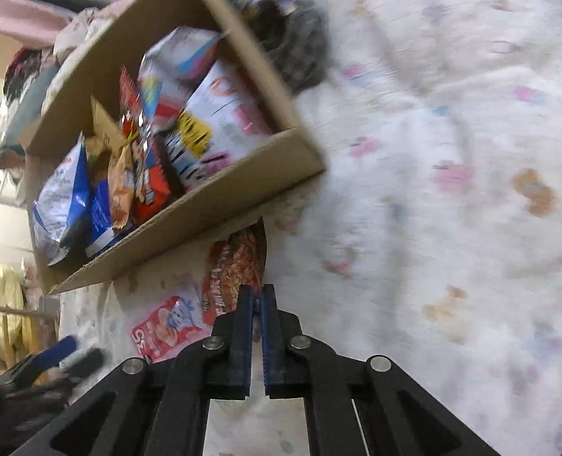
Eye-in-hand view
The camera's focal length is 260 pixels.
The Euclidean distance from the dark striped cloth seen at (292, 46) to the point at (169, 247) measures 19 centimeters.
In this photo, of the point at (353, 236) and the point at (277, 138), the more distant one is the point at (353, 236).
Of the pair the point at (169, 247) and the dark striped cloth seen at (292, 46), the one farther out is the point at (169, 247).
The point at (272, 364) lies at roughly 7 centimeters from the camera.
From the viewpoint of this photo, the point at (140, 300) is 22 centimeters away.
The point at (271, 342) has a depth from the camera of 8 centimeters.
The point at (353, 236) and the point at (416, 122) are 9 centimeters apart.
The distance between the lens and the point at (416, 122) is 15 centimeters.
